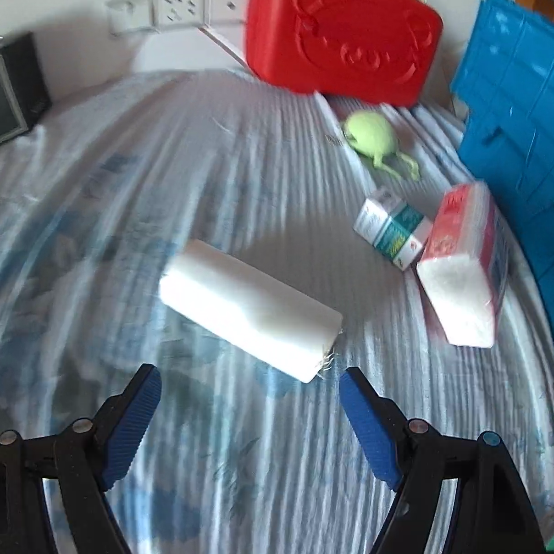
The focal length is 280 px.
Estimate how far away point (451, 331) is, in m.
0.175
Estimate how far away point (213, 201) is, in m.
0.234
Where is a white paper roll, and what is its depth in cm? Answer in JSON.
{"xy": [248, 309], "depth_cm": 14.8}
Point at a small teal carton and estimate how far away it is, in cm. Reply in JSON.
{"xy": [391, 229], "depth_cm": 19.7}
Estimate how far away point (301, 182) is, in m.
0.253
